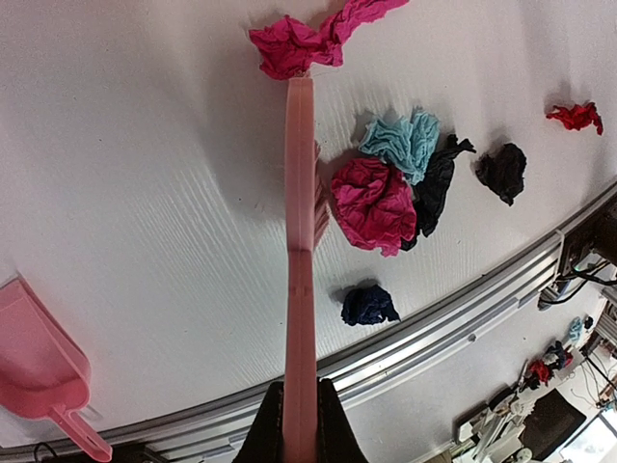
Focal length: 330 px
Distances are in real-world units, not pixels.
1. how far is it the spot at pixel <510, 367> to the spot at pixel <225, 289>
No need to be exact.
542mm
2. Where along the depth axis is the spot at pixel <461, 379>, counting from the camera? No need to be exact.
423mm
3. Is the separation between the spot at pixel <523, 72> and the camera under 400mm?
yep
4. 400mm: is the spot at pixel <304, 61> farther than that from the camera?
nope
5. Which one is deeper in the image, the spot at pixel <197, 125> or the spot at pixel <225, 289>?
the spot at pixel <225, 289>
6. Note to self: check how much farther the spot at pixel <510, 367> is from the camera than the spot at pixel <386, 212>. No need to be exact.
263mm
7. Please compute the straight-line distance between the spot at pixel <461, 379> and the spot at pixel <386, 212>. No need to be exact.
372mm
